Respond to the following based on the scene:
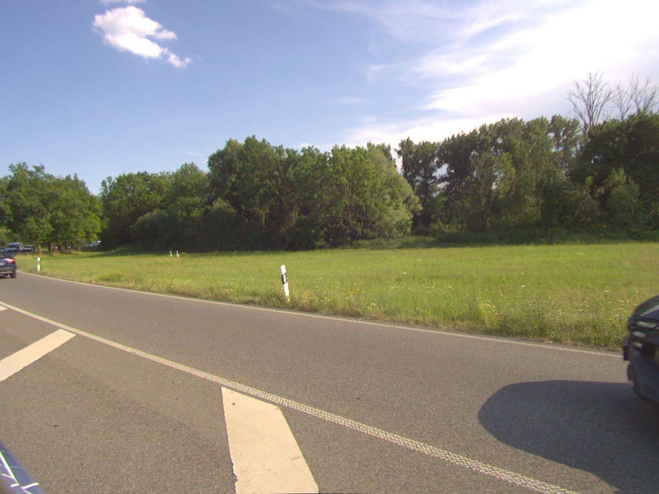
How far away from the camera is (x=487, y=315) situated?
7478mm

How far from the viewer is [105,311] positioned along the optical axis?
32.2 ft

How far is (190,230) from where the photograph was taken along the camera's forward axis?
2722 inches

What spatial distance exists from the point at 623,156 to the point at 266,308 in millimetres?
46369

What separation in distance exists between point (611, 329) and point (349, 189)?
56136 mm

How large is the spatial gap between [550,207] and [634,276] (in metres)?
31.9

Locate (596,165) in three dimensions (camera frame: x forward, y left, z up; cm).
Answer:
(4150, -2663, 795)

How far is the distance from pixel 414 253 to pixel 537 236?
12.2m

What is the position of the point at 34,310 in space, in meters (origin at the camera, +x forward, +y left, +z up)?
(10.31, 7.49, -1.56)

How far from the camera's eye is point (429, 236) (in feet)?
176

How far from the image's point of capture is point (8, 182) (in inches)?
2792

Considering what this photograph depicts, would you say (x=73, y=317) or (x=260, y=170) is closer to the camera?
(x=73, y=317)

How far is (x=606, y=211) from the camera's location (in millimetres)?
38613

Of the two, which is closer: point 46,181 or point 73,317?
point 73,317

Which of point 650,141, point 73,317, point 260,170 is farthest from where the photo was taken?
point 260,170

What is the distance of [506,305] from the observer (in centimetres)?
836

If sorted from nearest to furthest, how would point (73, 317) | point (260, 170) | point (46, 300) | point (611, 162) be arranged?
point (73, 317) < point (46, 300) < point (611, 162) < point (260, 170)

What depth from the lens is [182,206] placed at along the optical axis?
233ft

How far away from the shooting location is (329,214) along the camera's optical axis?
55253 millimetres

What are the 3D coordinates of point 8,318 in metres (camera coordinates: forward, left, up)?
(9.12, 7.22, -1.56)

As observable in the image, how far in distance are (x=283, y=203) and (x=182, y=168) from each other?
868 inches

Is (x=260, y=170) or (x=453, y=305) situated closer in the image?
(x=453, y=305)

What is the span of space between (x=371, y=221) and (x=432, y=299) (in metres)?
44.0
